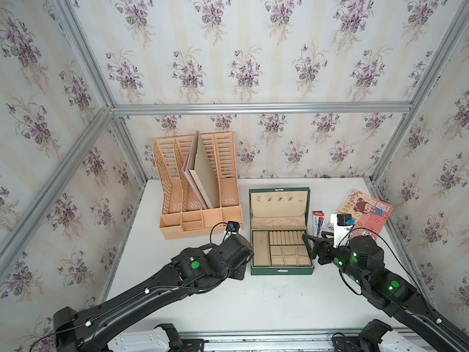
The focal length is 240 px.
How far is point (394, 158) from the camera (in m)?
1.143
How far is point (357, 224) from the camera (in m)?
1.056
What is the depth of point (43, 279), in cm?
67.2
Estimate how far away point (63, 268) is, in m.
0.744
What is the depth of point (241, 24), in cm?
78.6
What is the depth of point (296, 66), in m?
0.885
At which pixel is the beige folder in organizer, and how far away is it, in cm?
(201, 172), 101.1 cm
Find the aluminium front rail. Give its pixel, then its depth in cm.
(241, 350), 76.2 cm
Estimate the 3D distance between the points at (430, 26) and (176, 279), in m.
1.065
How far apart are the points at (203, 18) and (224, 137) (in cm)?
43.5
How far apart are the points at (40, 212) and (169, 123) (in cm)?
59.4
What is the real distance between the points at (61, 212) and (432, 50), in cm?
132.8
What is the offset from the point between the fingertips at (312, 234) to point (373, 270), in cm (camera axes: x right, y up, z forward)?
8.4, -5.3, -20.7
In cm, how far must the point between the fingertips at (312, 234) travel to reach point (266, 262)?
23.7
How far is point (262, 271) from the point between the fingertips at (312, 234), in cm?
25.5
